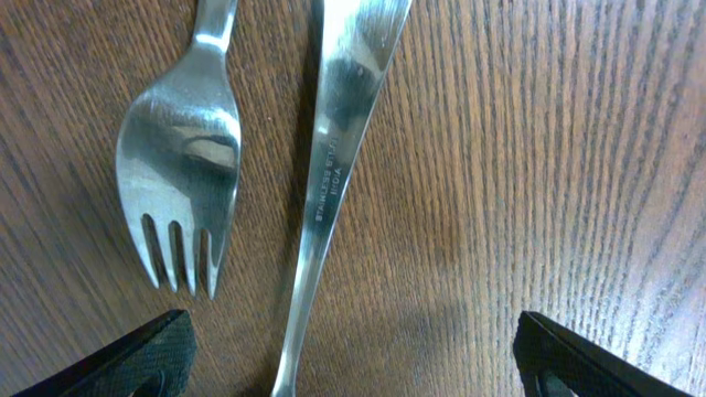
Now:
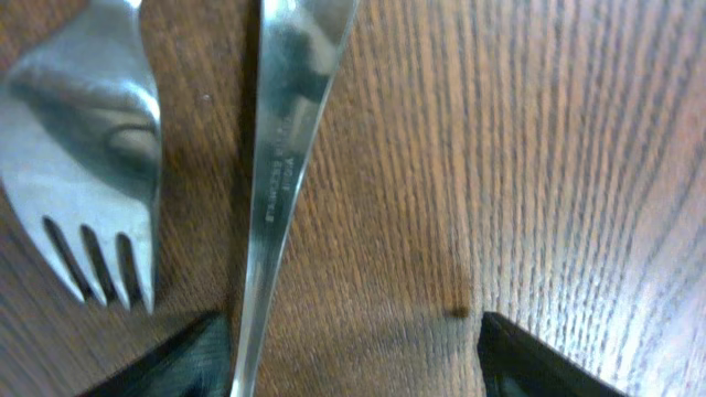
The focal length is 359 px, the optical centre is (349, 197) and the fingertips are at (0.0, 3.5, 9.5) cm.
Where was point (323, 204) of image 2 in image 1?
[361, 207]
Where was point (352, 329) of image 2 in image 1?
[382, 318]
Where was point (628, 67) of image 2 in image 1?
[623, 93]
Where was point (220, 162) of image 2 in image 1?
[277, 171]
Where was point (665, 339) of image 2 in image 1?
[668, 334]
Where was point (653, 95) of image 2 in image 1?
[647, 116]
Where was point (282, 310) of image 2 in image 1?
[323, 299]
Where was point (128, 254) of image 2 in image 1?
[204, 246]
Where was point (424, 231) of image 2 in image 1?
[446, 231]
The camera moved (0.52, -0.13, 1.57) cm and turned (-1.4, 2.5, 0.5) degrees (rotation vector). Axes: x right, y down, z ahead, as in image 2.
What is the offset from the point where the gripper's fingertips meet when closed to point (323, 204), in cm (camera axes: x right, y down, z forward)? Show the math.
Same point in image 1: (361, 207)
Lens distortion: small
With the camera's turn undone = (361, 207) rotated by (1.4, -2.5, -0.5) degrees = (345, 198)
Disparity in x = 345 − 323 = 22 px
Pixels from centre = 345 − 349 = -4 px
Depth = (focal length × move right − pixels from centre × move ahead) ÷ disparity = (359 × 0.52 − (-4) × 1.57) ÷ 22 = (186.68 − (-6.28)) ÷ 22 = 192.96 ÷ 22 = 8.8 cm
Right of the camera = (x − centre x) × depth ÷ focal length = (323 − 349) × 8.8 ÷ 359 = -0.6 cm
Down from the camera = (y − centre y) × depth ÷ focal length = (204 − 197) × 8.8 ÷ 359 = 0.2 cm
Offset = (right, down, depth) − fingertips = (-0.6, 0.2, 8.8) − (0.0, 3.5, 9.5) = (-0.6, -3.3, -0.7) cm
Between the fingers? no
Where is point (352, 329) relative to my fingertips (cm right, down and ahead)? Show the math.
Same point in image 1: (382, 318)
Lens distortion: small
With the camera's turn undone = (382, 318) rotated by (1.4, -2.5, -0.5) degrees = (367, 308)
Disparity in y = 308 − 329 = -21 px
Pixels from centre = 308 − 197 = 111 px
Depth = (focal length × move down − pixels from centre × move ahead) ÷ disparity = (359 × (-0.13) − 111 × 1.57) ÷ (-21) = (-46.67 − 174.27) ÷ (-21) = -220.94 ÷ (-21) = 10.5 cm
Right of the camera = (x − centre x) × depth ÷ focal length = (352 − 349) × 10.5 ÷ 359 = 0.1 cm
Down from the camera = (y − centre y) × depth ÷ focal length = (329 − 197) × 10.5 ÷ 359 = 3.9 cm
Offset = (right, down, depth) − fingertips = (0.1, 3.9, 10.5) − (0.0, 3.5, 9.5) = (0.1, 0.4, 1.0) cm
Between the fingers? maybe
